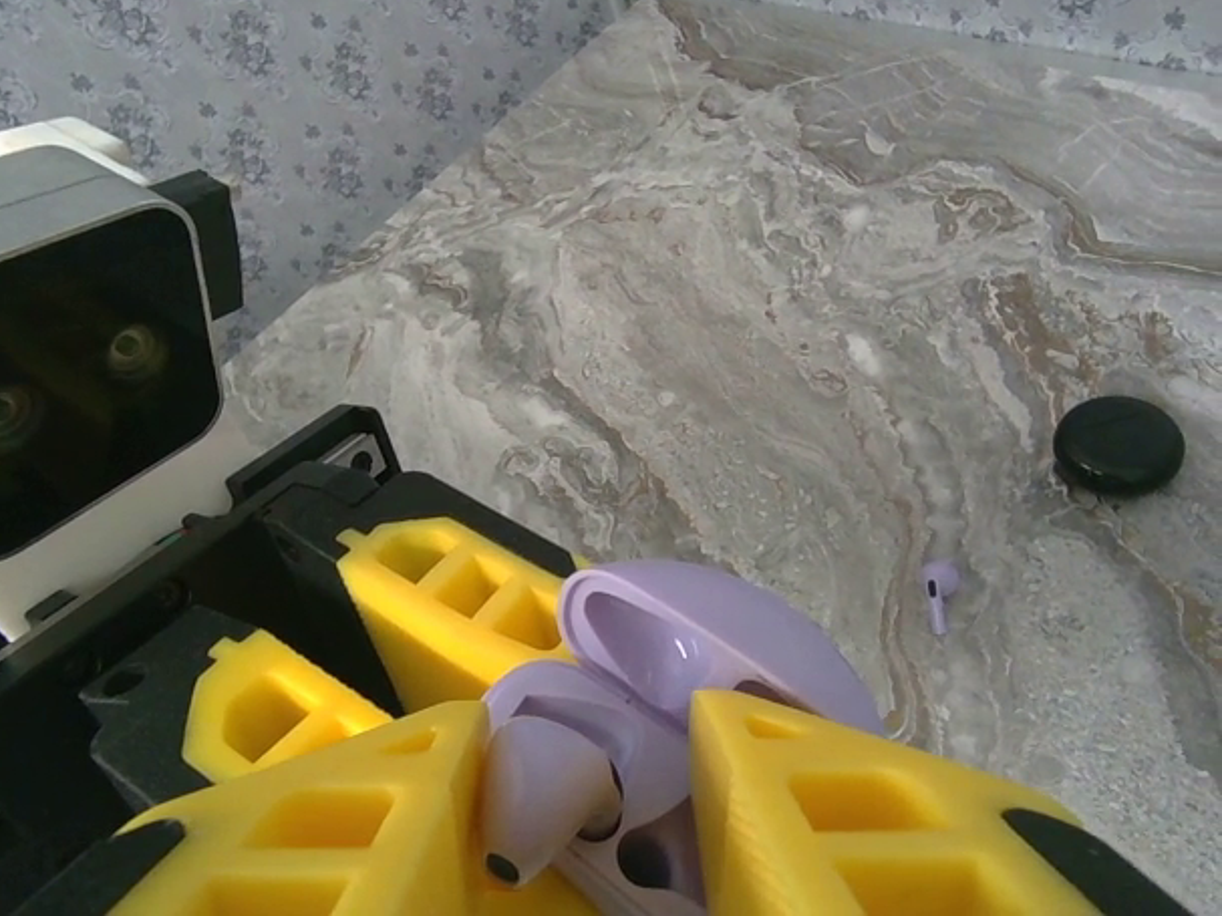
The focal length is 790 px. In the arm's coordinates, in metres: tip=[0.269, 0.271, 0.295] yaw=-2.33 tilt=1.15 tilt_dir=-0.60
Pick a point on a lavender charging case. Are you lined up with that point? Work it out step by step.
Lavender charging case: pixel (655, 633)
Where the gripper would land, going straight down: (589, 730)
Error right in the image ≈ 0.010 m
Error up in the image ≈ 0.010 m
Image right, in the arm's axes = (cos(yaw), sin(yaw)) = (cos(-2.33), sin(-2.33)) = (-0.688, -0.725)
Image up, in the arm's axes = (-sin(yaw), cos(yaw)) = (0.725, -0.688)
Move = error right × image right + error up × image up = 0.010 × (-0.688, -0.725) + 0.010 × (0.725, -0.688) = (0.000, -0.014) m
New position = tip + move = (0.269, 0.271) + (0.000, -0.014) = (0.269, 0.257) m
Length of the move = √(0.000² + (-0.014)²) = 0.014 m
Lined up (within 0.02 m)? 0.014 < 0.02, so yes
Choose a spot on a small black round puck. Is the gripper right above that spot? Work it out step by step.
Small black round puck: pixel (1116, 443)
Where the gripper would land, going straight down: (589, 730)
Error right in the image ≈ 0.161 m
Error up in the image ≈ 0.178 m
Image right, in the arm's axes = (cos(yaw), sin(yaw)) = (cos(-2.33), sin(-2.33)) = (-0.688, -0.725)
Image up, in the arm's axes = (-sin(yaw), cos(yaw)) = (0.725, -0.688)
Move = error right × image right + error up × image up = 0.161 × (-0.688, -0.725) + 0.178 × (0.725, -0.688) = (0.018, -0.239) m
New position = tip + move = (0.269, 0.271) + (0.018, -0.239) = (0.287, 0.032) m
Length of the move = √(0.018² + (-0.239)²) = 0.240 m
Lined up (within 0.02 m)? 0.240 ≥ 0.02, so no
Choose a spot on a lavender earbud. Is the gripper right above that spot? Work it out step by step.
Lavender earbud: pixel (937, 574)
Where the gripper would land, going straight down: (589, 730)
Error right in the image ≈ 0.074 m
Error up in the image ≈ 0.135 m
Image right, in the arm's axes = (cos(yaw), sin(yaw)) = (cos(-2.33), sin(-2.33)) = (-0.688, -0.725)
Image up, in the arm's axes = (-sin(yaw), cos(yaw)) = (0.725, -0.688)
Move = error right × image right + error up × image up = 0.074 × (-0.688, -0.725) + 0.135 × (0.725, -0.688) = (0.047, -0.147) m
New position = tip + move = (0.269, 0.271) + (0.047, -0.147) = (0.316, 0.124) m
Length of the move = √(0.047² + (-0.147)²) = 0.154 m
Lined up (within 0.02 m)? 0.154 ≥ 0.02, so no
